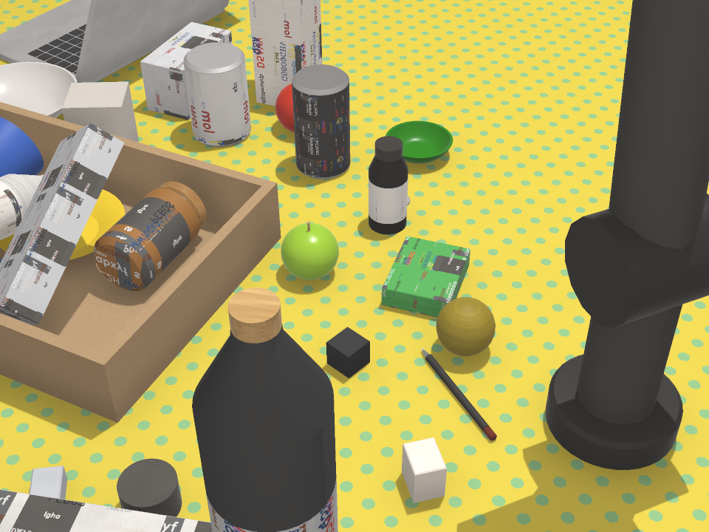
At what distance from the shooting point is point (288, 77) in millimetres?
1296

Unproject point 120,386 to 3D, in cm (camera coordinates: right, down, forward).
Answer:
(-21.0, 10.7, 90.1)

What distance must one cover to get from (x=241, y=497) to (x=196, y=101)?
2.308ft

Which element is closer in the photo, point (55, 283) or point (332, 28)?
point (55, 283)

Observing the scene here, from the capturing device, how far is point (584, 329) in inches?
39.54

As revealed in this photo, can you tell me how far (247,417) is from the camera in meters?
0.587

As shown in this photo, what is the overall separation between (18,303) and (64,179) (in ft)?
0.412

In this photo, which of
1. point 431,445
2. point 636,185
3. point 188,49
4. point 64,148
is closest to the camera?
point 636,185

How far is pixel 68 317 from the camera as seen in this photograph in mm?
1019

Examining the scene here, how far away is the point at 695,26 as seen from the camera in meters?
0.644

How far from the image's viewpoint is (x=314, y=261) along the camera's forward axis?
1030mm

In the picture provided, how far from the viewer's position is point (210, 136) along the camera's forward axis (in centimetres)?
124.7

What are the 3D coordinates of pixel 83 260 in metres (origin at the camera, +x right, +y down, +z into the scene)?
(-0.294, -0.006, 1.088)

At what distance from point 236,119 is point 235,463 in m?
0.709

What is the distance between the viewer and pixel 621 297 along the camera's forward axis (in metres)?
0.750

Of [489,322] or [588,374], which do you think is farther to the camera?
[489,322]

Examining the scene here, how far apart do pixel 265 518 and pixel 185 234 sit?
0.485 metres
